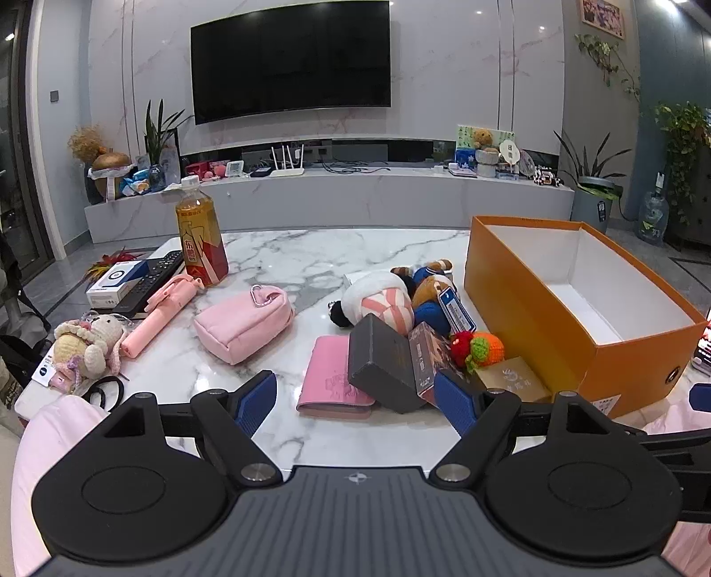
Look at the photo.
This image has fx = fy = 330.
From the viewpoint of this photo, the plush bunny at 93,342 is 30.0 cm away.
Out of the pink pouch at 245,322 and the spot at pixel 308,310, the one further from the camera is the spot at pixel 308,310.
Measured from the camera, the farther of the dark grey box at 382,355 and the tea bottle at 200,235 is the tea bottle.
